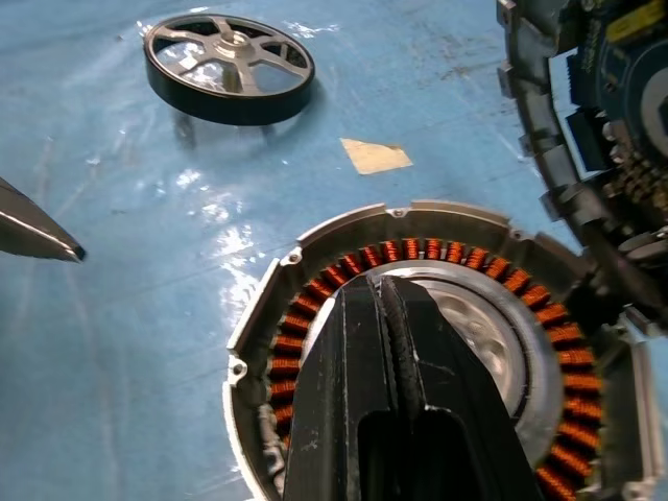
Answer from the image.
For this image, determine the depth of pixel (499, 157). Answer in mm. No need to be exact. ~190 mm
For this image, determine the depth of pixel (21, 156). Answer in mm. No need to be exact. ~211 mm
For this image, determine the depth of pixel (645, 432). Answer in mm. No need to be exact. ~85 mm
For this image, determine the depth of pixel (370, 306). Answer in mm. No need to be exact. ~82 mm
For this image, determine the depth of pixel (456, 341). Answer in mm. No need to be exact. ~72 mm
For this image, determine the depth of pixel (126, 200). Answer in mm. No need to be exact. ~183 mm
